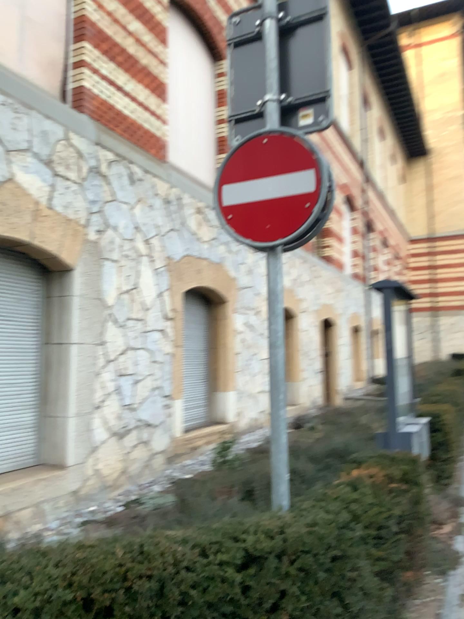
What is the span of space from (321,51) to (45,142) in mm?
2999

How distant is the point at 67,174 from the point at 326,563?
403 centimetres

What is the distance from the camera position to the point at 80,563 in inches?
63.6

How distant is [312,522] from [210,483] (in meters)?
2.42

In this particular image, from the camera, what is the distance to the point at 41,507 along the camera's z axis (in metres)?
4.21

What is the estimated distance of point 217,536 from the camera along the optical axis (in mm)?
1836

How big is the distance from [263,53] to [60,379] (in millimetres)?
3376

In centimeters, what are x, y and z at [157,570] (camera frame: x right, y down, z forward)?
(-23, 85, 162)

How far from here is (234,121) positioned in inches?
106

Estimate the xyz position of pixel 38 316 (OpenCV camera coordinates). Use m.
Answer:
(-1.80, 0.13, 4.77)

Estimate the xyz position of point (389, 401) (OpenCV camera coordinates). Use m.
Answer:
(1.24, 0.77, 4.01)

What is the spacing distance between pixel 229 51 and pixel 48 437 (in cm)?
363

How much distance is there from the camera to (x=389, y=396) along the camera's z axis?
4.00 meters

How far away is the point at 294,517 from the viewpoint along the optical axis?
6.96 ft

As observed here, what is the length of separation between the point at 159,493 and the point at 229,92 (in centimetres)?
318

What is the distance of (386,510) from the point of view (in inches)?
103

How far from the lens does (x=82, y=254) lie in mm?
4809

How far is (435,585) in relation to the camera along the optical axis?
3.23 meters
